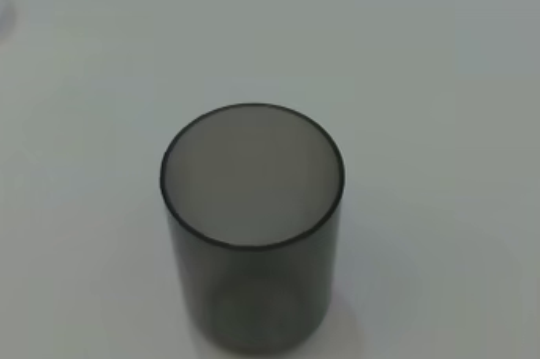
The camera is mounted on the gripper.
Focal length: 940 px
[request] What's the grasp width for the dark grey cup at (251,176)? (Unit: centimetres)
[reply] Roughly 6.4 cm
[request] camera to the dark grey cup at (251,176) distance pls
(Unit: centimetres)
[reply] Roughly 38.7 cm
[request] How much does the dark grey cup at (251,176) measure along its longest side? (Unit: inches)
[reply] Roughly 4.1 in
